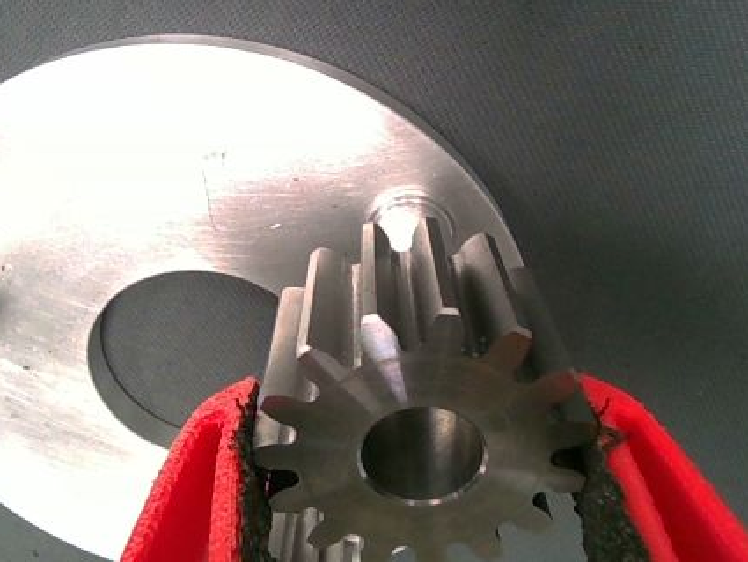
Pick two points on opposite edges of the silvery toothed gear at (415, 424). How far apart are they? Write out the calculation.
Real size ≈ 4.4 cm
Endpoints: (335, 252), (475, 553)
Size in pixels = √((475 − 335)² + (553 − 252)²) = 332 px
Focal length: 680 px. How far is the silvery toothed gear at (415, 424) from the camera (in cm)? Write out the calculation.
Depth = focal length × real size / size in pixels = 680 × 4.4 / 332 = 9.0 cm
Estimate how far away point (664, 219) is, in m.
0.13
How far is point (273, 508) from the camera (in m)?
0.09
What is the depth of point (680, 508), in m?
0.07
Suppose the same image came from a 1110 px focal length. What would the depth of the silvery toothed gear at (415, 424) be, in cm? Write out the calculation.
Depth = focal length × real size / size in pixels = 1110 × 4.4 / 332 = 14.7 cm
